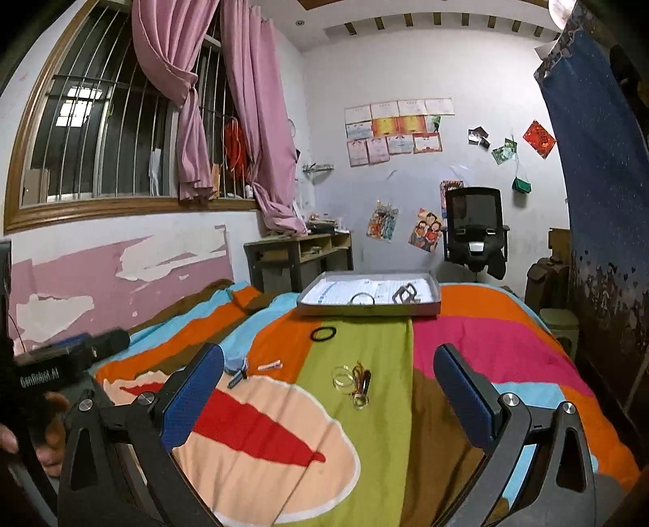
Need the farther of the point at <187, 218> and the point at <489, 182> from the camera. the point at <489, 182>
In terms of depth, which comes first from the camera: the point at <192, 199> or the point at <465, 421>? the point at <465, 421>
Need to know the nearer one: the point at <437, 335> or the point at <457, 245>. the point at <437, 335>
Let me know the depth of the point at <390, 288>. 68.7 cm
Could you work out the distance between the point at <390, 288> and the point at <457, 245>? 131.9 cm
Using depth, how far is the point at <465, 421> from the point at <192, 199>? 141.1 cm
